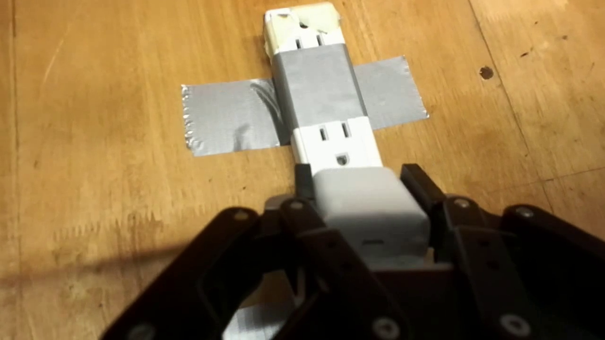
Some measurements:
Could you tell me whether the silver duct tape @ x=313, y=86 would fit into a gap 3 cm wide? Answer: no
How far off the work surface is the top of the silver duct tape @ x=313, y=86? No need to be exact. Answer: 3 cm
